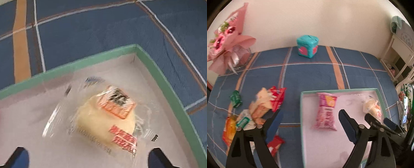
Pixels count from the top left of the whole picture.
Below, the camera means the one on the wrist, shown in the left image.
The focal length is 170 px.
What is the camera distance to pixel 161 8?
292mm

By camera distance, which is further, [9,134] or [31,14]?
[31,14]

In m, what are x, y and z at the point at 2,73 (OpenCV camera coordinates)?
(-0.149, -0.019, 0.223)

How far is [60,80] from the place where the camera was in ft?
0.651

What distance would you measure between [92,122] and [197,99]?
0.464ft

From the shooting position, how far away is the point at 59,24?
0.886 feet

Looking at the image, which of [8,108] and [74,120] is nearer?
[74,120]

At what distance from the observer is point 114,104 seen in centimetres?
13.7

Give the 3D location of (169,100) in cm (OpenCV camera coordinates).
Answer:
(7.1, 1.6, 17.1)

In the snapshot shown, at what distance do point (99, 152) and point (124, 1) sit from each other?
0.898ft

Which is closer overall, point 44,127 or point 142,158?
point 142,158

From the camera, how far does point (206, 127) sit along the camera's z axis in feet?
0.563

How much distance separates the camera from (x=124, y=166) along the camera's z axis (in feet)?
0.503

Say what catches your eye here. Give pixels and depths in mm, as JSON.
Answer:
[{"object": "steamed-cake packet", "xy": [106, 117], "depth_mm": 133}]

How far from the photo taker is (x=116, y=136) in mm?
130

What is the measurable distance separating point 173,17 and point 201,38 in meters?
0.063

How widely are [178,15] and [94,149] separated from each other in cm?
27.7

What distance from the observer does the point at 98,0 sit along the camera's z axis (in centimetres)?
30.8
